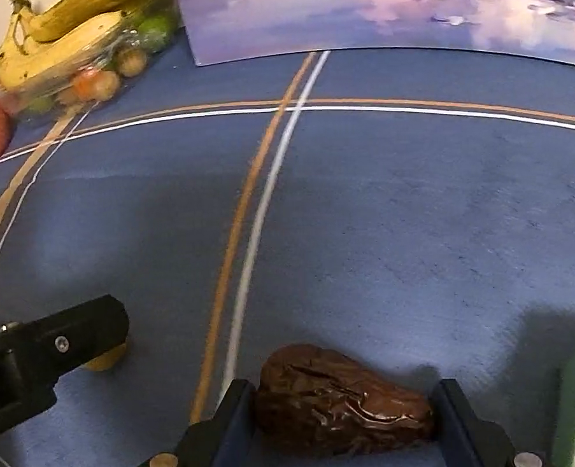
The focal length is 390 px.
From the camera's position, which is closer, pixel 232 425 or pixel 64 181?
pixel 232 425

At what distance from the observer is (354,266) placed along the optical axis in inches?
5.59

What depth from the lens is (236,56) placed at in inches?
10.29

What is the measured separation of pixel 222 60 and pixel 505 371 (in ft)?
0.868

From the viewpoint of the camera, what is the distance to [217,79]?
9.98 inches

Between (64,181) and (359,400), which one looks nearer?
(359,400)

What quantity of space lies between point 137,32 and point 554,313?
1.109ft

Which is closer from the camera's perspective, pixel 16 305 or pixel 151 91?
pixel 16 305

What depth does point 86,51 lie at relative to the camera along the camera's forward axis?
0.257 m

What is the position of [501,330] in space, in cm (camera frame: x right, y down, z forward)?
(7.1, 3.1, 11.3)

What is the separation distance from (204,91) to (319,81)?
0.078m

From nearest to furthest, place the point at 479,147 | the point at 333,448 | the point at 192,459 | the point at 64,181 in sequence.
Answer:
the point at 192,459
the point at 333,448
the point at 479,147
the point at 64,181

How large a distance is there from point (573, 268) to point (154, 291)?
0.170 metres

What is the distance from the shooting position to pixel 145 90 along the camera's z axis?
278 millimetres

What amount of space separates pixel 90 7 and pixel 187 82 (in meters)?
0.123

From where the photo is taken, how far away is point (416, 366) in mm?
116

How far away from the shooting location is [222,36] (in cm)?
25.4

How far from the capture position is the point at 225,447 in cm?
7.8

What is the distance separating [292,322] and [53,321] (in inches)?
3.30

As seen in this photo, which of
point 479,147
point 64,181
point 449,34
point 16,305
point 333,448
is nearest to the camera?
point 333,448

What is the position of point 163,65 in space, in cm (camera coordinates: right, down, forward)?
(-10.9, -14.5, 30.1)

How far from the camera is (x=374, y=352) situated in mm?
122

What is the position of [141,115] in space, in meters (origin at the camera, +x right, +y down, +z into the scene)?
(-0.103, -0.085, 0.253)
